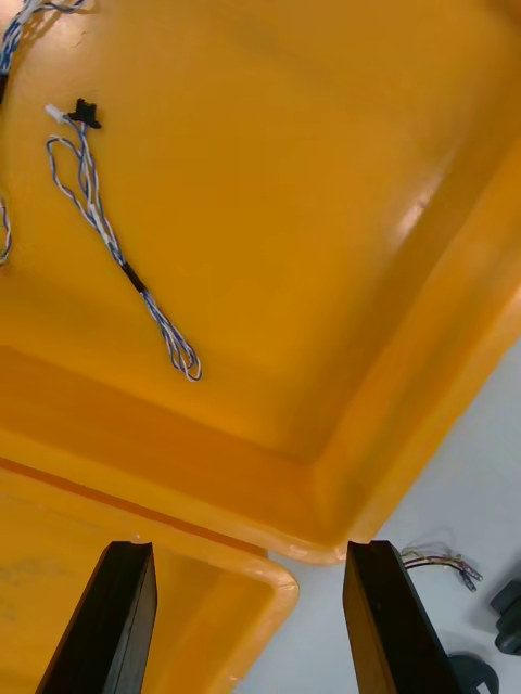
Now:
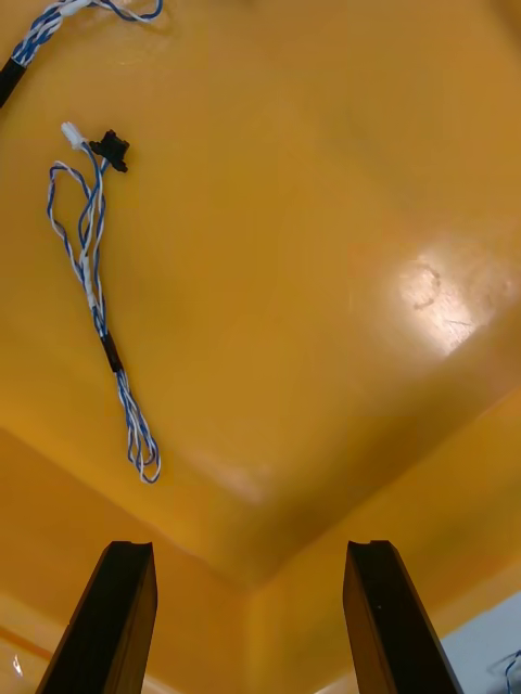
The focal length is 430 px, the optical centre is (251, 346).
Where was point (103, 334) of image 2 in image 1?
[122, 263]
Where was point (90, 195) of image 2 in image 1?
[81, 155]
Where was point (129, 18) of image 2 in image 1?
[68, 10]
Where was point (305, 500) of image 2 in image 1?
[328, 363]
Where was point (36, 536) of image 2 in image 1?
[118, 432]
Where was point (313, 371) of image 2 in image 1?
[295, 245]
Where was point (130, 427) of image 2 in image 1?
[167, 337]
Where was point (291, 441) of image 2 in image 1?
[298, 312]
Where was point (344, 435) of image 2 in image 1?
[340, 294]
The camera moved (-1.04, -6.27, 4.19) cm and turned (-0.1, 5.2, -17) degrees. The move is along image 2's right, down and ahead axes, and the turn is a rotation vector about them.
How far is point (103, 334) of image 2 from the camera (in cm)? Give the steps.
Match in image 1: (122, 263)
Lens distortion: small
Without the rotation = (122, 263) rotated by (0.1, -5.2, 17) degrees = (110, 219)
Parallax in y = 219 − 334 = -115 px
Pixels from centre = 219 − 346 = -127 px
Depth = (focal length × move down − pixels from centre × move ahead) / parallax = (430 × (-6.27) − (-127) × 4.19) / (-115) = (-2696.1 − (-532.13)) / (-115) = -2163.97 / (-115) = 18.8 cm
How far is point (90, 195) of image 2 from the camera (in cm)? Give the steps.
Match in image 1: (81, 155)
Lens distortion: small
Without the rotation = (81, 155) rotated by (0.1, -5.2, 17) degrees = (101, 99)
Parallax in y = 99 − 195 = -96 px
Pixels from centre = 99 − 346 = -247 px
Depth = (focal length × move down − pixels from centre × move ahead) / parallax = (430 × (-6.27) − (-247) × 4.19) / (-96) = (-2696.1 − (-1034.93)) / (-96) = -1661.17 / (-96) = 17.3 cm
